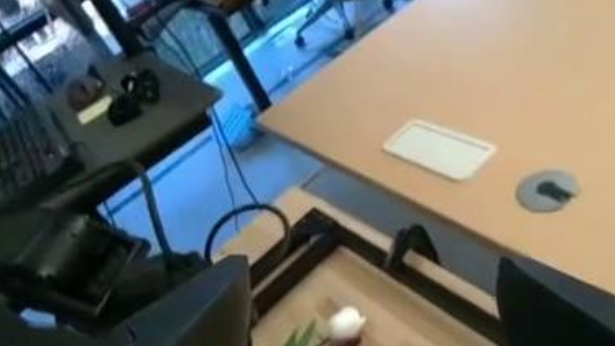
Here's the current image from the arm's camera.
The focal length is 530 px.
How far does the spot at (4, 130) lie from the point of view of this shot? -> 4.1 feet or so.
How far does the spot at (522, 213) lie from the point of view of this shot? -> 2.2 feet or so.
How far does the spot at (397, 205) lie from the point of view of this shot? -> 2.7 feet or so.
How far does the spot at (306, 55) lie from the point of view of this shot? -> 11.6 feet or so.
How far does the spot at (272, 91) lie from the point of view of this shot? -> 10.9 feet or so.
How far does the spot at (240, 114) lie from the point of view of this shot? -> 10.3 feet or so.
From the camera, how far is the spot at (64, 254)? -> About 1.3 feet from the camera.
